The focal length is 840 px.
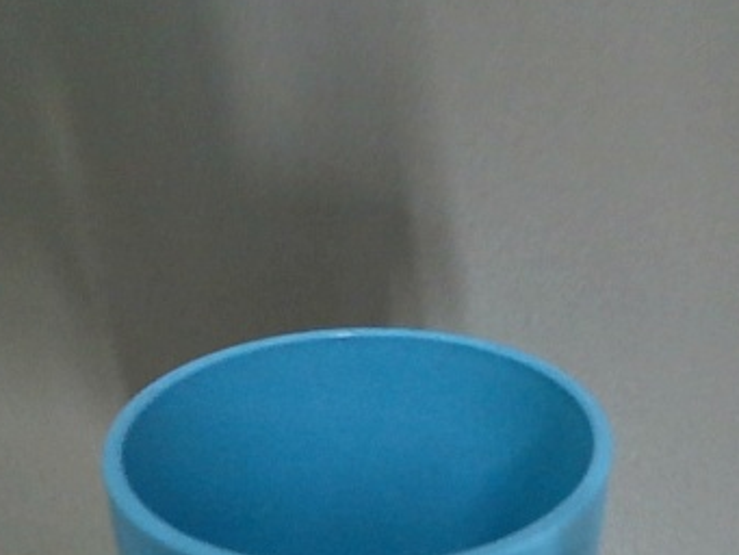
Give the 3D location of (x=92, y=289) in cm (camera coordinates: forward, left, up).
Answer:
(21.9, 7.1, -0.3)

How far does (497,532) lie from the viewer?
165 mm

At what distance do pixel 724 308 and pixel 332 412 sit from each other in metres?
0.125

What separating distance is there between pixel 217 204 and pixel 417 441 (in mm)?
87

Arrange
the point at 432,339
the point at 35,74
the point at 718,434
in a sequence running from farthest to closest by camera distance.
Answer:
the point at 718,434, the point at 35,74, the point at 432,339

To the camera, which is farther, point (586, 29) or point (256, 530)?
point (586, 29)

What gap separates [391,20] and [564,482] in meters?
0.128

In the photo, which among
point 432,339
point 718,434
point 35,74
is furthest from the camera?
point 718,434

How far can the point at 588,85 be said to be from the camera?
221mm

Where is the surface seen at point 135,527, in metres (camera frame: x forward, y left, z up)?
(0.113, 0.031, -0.034)

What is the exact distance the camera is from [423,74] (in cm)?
21.9

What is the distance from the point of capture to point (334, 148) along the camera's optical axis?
0.720ft

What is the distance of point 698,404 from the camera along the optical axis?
233 mm

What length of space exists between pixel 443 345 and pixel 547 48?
97 millimetres

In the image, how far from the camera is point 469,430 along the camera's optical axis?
0.542ft

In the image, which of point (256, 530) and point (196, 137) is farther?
point (196, 137)

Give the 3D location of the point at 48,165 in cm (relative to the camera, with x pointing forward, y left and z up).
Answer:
(21.6, 8.0, 2.8)

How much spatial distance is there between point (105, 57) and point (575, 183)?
0.407ft

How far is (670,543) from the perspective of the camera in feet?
0.777

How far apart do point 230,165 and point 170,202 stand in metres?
0.018

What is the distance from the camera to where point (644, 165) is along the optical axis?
22.4cm

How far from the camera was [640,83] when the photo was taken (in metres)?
0.222

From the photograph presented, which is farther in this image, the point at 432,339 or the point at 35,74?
the point at 35,74
